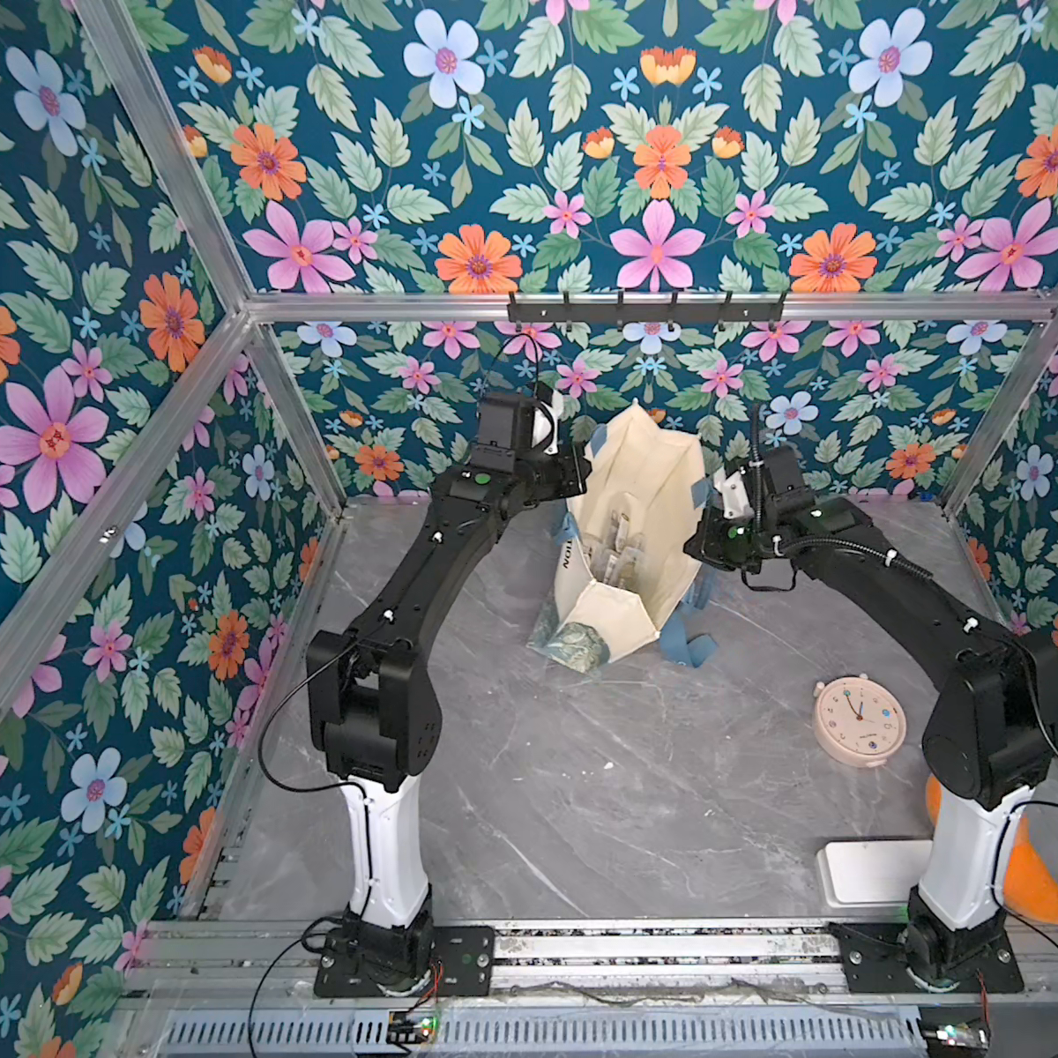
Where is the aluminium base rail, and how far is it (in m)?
(189, 988), 0.751 m
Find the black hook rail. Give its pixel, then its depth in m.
(567, 310), 0.944 m
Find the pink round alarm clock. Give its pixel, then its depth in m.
(860, 719), 0.924 m
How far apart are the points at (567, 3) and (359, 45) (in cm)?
23.5
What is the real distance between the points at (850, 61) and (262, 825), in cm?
118.7
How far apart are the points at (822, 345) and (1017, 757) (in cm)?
70.9
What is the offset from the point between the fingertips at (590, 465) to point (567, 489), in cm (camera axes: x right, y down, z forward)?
-2.6, 4.3, -9.1
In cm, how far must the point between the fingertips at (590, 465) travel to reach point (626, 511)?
23.1
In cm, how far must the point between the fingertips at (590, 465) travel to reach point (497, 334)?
28.2
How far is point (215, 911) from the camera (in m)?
0.813
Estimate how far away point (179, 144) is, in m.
0.787
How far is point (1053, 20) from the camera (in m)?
0.702
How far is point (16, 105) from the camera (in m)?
0.615
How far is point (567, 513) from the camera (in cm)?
83.8
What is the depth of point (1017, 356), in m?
1.023
